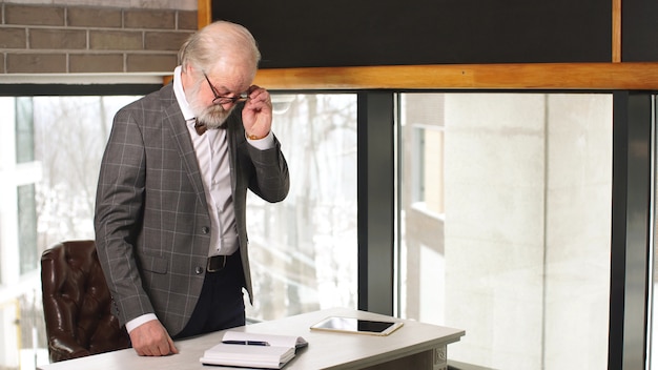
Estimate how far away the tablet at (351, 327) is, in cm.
294.5
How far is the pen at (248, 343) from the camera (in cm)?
266.2
